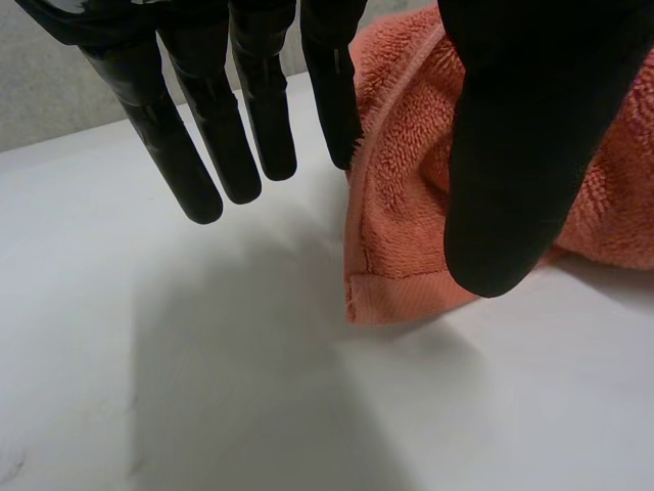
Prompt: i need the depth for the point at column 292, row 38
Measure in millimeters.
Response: Close to 632 mm.

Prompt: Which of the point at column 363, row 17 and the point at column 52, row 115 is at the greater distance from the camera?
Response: Probably the point at column 363, row 17.

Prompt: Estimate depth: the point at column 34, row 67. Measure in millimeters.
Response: Somewhere near 527 mm.

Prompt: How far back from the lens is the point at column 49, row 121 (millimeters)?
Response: Its depth is about 558 mm.

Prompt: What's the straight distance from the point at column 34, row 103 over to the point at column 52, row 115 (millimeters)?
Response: approx 23 mm

